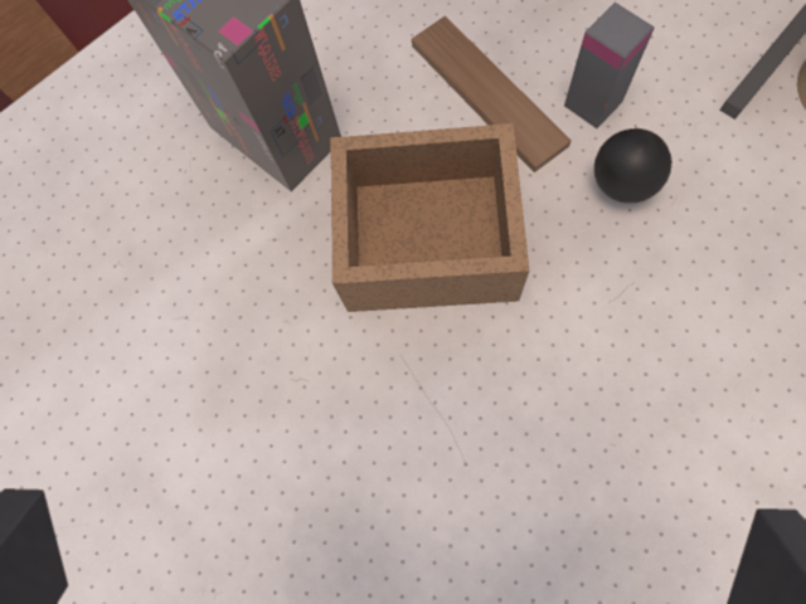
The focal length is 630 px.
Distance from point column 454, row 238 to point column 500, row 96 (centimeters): 10
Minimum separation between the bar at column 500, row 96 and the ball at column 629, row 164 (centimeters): 2
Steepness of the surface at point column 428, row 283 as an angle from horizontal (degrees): 89
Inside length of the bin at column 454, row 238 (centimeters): 8
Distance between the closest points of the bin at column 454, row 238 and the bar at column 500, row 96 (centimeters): 1
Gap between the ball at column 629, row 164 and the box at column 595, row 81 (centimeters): 2
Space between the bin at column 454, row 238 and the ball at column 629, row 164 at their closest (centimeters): 5
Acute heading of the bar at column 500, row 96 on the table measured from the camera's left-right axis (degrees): 53
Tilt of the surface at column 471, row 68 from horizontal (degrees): 0
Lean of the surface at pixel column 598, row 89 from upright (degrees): 0
